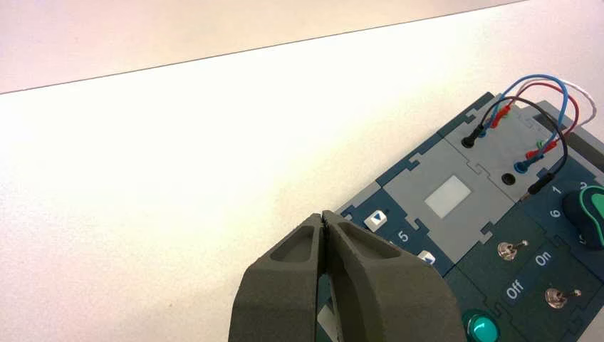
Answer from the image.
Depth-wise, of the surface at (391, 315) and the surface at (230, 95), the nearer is the surface at (391, 315).
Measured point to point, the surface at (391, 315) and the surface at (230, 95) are thirty-four centimetres apart.
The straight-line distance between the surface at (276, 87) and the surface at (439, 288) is thirty-four centimetres.
